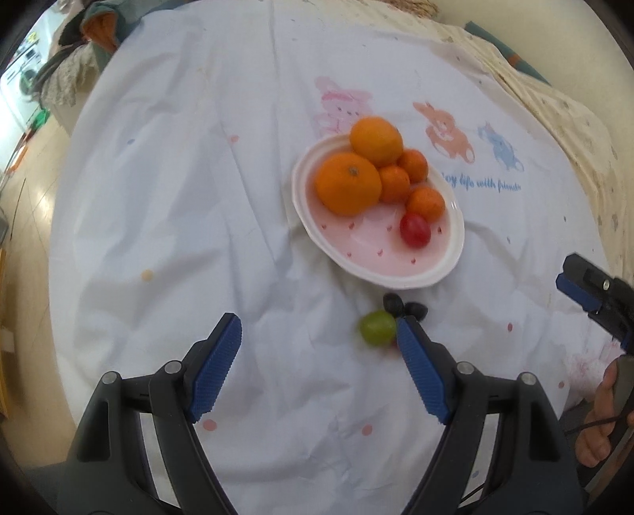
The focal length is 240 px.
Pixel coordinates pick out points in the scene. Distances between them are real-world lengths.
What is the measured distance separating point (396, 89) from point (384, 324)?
391 mm

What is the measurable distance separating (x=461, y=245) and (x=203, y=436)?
0.300m

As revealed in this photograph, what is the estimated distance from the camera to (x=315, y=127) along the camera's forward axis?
0.272 metres

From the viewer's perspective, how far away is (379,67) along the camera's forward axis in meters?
0.364

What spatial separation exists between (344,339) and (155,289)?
158 millimetres

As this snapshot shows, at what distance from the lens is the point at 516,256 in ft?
0.873

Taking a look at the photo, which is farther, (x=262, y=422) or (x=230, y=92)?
(x=230, y=92)

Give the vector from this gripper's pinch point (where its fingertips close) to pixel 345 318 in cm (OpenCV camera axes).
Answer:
(2.4, 2.0, 7.2)

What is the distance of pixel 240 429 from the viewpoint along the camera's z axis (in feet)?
0.461

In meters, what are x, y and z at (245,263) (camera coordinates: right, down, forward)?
(-0.059, 0.008, 0.193)

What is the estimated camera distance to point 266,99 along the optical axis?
0.269m

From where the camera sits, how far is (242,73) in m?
0.277

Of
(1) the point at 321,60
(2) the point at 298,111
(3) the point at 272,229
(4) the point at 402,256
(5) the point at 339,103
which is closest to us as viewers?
(3) the point at 272,229

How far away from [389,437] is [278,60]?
1.669 feet

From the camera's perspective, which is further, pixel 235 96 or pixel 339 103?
pixel 339 103

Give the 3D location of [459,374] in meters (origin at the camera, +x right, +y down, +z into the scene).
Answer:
(0.048, 0.041, 0.065)

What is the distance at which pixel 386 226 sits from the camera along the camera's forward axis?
0.835 ft

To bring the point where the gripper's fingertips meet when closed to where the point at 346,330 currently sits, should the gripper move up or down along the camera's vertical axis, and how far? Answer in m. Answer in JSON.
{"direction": "down", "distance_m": 0.030}

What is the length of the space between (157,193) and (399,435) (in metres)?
0.310

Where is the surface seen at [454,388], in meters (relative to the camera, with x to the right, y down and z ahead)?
(0.045, 0.044, 0.062)

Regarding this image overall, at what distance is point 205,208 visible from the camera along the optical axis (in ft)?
0.650

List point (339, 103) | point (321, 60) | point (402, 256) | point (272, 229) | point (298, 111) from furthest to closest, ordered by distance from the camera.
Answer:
1. point (321, 60)
2. point (339, 103)
3. point (298, 111)
4. point (402, 256)
5. point (272, 229)

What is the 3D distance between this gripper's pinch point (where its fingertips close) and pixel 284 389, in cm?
8.1

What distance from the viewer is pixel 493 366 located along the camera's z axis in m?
0.201

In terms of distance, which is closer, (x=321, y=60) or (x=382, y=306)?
(x=382, y=306)

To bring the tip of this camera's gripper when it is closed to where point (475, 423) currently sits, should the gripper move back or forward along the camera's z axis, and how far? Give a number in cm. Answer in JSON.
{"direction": "back", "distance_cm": 8.7}

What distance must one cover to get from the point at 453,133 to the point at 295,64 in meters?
0.289
